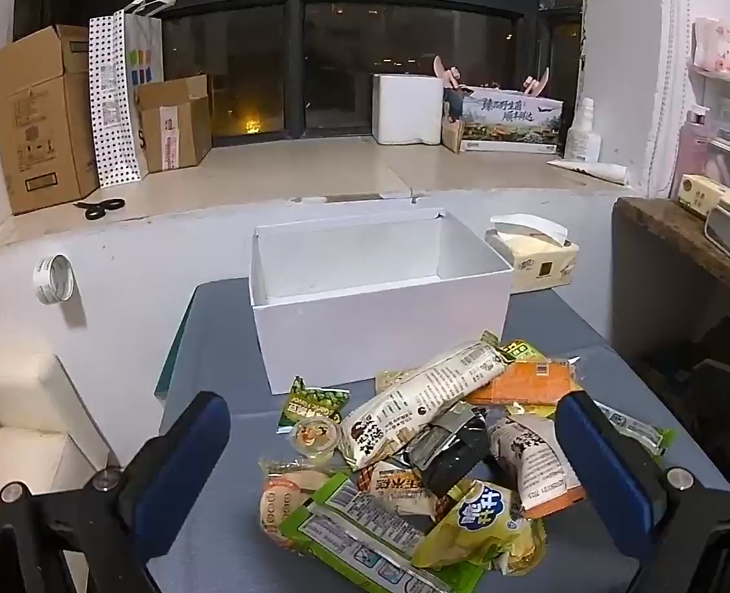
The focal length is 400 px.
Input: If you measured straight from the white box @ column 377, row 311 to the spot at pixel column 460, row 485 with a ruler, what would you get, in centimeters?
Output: 19
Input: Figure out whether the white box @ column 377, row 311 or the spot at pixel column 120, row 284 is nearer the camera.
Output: white box @ column 377, row 311
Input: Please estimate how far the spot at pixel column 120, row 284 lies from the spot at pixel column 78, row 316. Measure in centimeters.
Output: 14
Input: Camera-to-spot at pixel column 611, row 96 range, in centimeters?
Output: 72
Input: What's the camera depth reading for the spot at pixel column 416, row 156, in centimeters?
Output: 84
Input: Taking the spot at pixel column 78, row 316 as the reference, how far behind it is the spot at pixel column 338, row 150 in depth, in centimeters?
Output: 27
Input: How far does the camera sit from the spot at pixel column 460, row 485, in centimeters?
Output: 28
